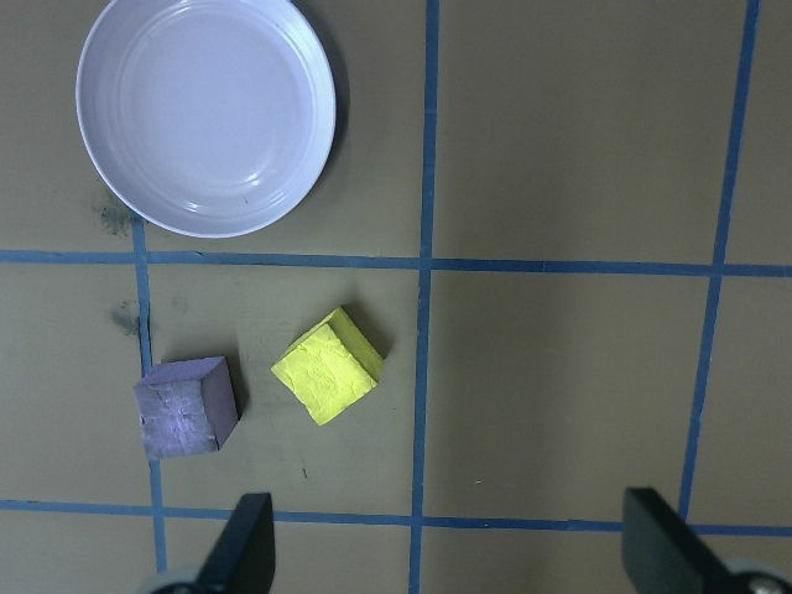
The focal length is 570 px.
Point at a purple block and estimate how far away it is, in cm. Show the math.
Location: (186, 396)
Opposite edges: (139, 415), (232, 400)
Apparent size = sqrt((232 - 139)**2 + (415 - 400)**2) = 94 px
Actual size ~ 7.3 cm
Distance from the camera = focal length * actual size / apparent size = 570 * 7.3 / 94 = 44.3 cm
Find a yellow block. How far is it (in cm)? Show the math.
Location: (331, 365)
Opposite edges: (296, 395), (365, 339)
Apparent size = sqrt((365 - 296)**2 + (395 - 339)**2) = 89 px
Actual size ~ 7.2 cm
Distance from the camera = focal length * actual size / apparent size = 570 * 7.2 / 89 = 46.1 cm
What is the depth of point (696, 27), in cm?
43.6
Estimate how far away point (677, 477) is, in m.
0.509
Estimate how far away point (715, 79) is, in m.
0.443
